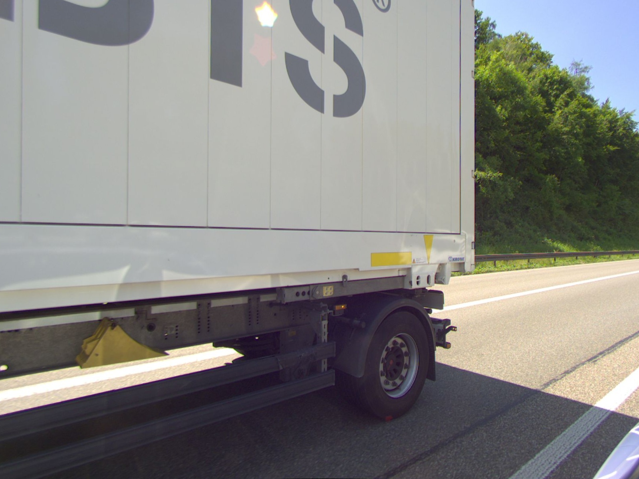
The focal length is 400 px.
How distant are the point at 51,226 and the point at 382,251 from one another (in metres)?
2.14

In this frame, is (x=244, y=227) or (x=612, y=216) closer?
(x=244, y=227)

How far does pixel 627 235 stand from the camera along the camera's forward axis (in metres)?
52.0

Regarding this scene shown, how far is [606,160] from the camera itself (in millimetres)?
56135

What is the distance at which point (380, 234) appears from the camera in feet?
10.1

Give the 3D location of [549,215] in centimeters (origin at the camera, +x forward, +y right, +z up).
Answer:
(4117, 2414, 245)

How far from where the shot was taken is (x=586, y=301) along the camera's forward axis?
9403 millimetres

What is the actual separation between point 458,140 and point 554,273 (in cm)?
1632

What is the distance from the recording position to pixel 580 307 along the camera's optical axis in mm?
8550

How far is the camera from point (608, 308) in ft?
27.9

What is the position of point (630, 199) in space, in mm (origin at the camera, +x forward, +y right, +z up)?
(58410, 46338, 5790)

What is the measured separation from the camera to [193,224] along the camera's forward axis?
2.13 metres

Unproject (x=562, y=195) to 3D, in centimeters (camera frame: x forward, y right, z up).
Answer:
(4642, 2877, 499)

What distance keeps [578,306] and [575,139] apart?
47789mm

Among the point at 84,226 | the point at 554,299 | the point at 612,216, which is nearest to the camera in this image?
the point at 84,226

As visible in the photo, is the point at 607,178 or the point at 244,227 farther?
the point at 607,178

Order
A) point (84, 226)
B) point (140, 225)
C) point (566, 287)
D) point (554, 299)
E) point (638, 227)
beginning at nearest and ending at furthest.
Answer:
point (84, 226) → point (140, 225) → point (554, 299) → point (566, 287) → point (638, 227)

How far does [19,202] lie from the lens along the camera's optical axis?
5.38ft

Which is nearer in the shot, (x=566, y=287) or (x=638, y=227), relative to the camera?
(x=566, y=287)

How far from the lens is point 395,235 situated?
3.21 metres

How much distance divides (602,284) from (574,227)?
34.7 meters

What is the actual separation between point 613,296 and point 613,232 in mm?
51001

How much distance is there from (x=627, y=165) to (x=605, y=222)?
20.2 m
